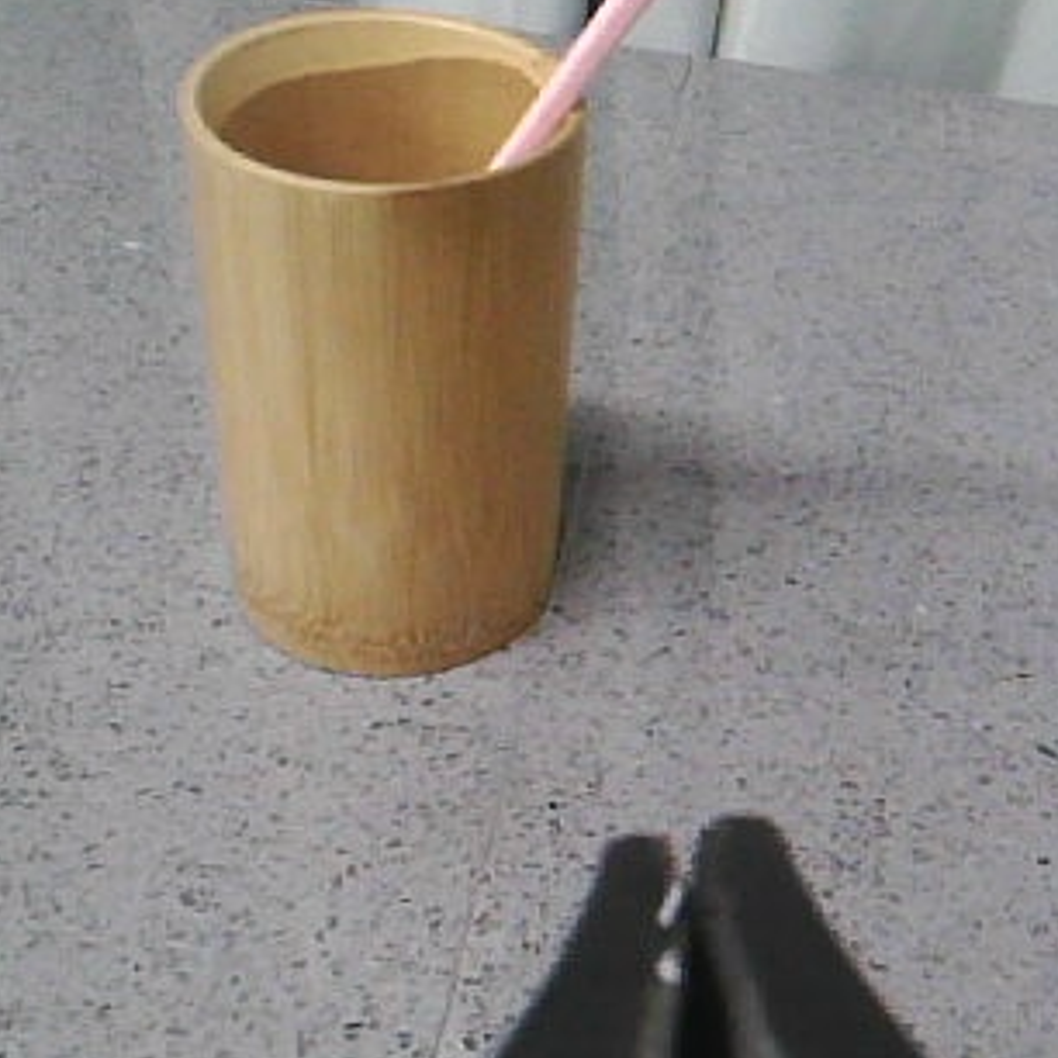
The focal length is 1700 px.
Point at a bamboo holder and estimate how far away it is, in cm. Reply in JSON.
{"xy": [388, 281], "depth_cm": 32.7}
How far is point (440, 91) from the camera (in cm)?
38.4
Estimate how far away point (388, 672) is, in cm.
39.3
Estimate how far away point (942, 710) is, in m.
0.405
